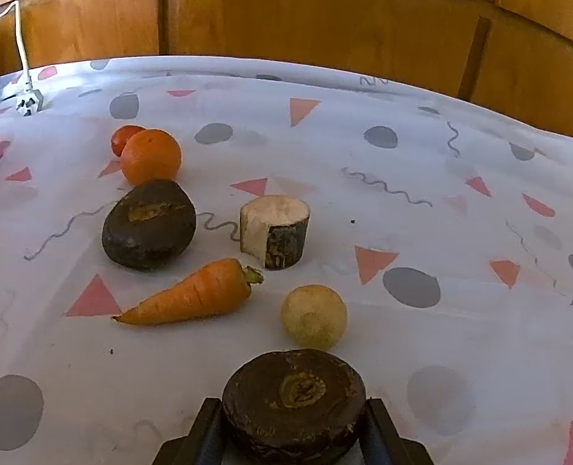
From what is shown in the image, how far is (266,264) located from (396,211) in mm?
101

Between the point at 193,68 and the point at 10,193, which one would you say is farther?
the point at 193,68

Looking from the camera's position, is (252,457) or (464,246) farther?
(464,246)

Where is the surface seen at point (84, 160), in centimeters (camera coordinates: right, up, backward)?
(-15.2, 6.2, -25.7)

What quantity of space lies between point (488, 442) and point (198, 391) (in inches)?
4.38

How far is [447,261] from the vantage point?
0.20 metres

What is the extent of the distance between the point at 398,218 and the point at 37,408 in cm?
21.3

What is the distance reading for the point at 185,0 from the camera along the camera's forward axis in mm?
399

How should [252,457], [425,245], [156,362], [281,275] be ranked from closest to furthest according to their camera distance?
[252,457] → [156,362] → [281,275] → [425,245]

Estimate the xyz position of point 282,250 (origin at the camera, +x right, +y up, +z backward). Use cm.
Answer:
(-0.2, -0.8, -17.4)

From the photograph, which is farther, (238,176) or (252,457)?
(238,176)

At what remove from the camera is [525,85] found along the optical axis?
39.1 cm

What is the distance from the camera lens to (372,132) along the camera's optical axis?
0.31 m

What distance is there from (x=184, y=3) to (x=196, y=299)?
0.42m

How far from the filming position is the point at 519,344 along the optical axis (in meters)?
0.15

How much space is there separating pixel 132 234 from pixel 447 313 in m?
0.15

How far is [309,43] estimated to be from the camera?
0.42 m

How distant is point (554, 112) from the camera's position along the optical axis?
39.8 cm

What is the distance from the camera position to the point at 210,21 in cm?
41.5

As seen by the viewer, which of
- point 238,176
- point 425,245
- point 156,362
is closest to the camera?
point 156,362

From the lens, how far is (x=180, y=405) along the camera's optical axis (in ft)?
0.38

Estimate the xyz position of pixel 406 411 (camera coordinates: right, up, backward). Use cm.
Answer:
(4.5, -6.4, -12.2)

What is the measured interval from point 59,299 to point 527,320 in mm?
233
